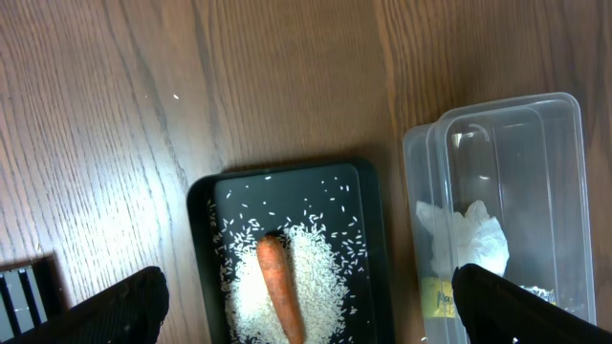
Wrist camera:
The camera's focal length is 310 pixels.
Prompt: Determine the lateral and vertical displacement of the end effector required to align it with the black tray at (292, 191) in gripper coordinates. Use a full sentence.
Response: To center the black tray at (292, 191) on the tool axis, the gripper moves 1.7 cm left and 9.6 cm down.

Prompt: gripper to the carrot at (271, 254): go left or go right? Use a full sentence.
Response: Relative to the gripper, the carrot is on the left.

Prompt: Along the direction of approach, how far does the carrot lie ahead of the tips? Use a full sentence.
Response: The forward distance from the fingertips along the tool axis to the carrot is 17.8 cm.

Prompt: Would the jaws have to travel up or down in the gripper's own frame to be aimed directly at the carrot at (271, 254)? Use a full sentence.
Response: For pointing at the carrot at (271, 254), the required vertical shift in the tool frame is down.

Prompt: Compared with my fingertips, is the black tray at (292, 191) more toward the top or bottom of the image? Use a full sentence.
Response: The black tray at (292, 191) is nearer the top of the image than the fingertips.

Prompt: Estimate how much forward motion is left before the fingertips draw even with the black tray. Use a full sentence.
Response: Along where the gripper points, the separation between its tips and the black tray is 22.5 cm.

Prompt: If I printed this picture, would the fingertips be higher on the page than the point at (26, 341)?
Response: Yes.

